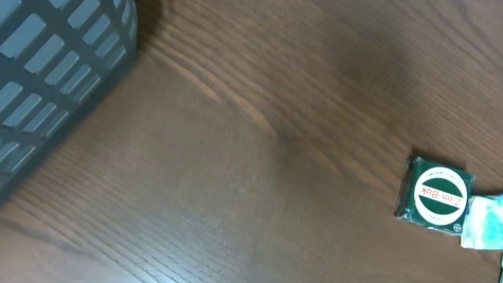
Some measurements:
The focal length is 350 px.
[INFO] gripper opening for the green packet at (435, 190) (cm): 6.4
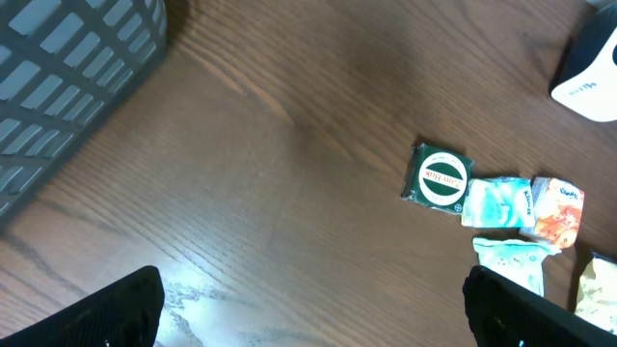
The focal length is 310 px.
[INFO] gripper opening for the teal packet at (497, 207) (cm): 7.6
